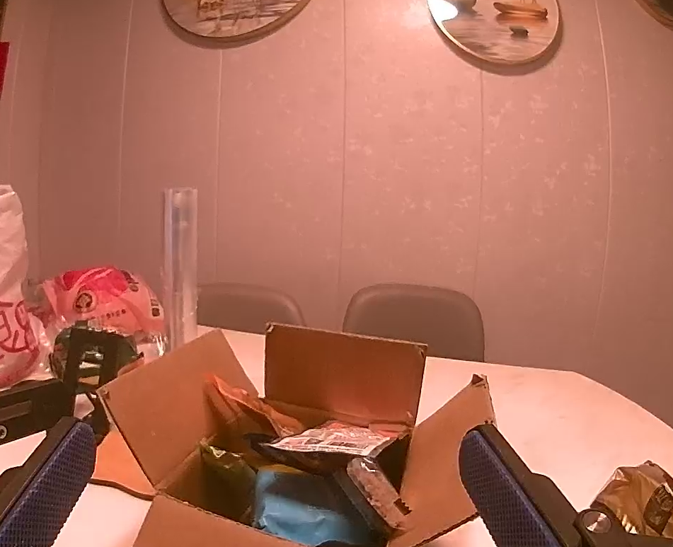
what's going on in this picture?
an open cardboard box filled with colorful packets sits on a pale table between two dark gripper fingers, with chairs and a paneled wall behind it.
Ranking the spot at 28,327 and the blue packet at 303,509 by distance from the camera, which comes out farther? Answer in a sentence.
That's the spot at 28,327.
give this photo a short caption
open cardboard box of packets on a table
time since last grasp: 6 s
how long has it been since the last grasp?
it's been 6 seconds since the last grasp.
